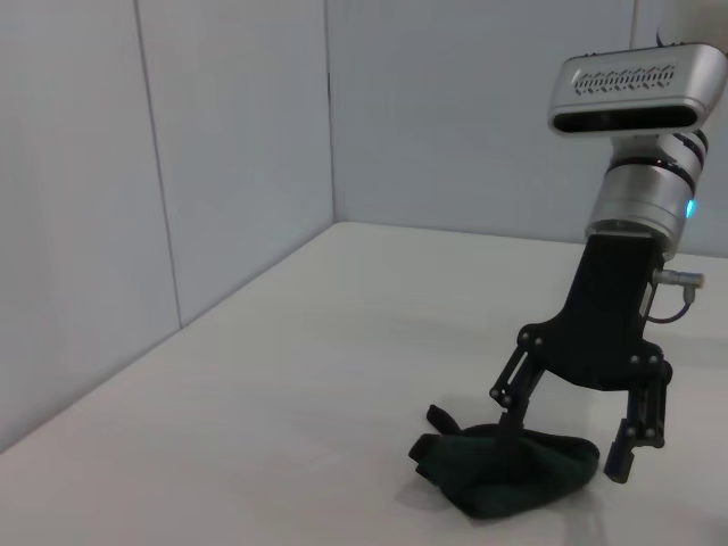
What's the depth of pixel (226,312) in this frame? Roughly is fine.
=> 77 cm
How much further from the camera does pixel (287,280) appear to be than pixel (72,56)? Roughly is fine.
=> 30 cm
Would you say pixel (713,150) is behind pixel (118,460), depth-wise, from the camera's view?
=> yes
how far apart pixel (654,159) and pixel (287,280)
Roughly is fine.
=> 48 cm
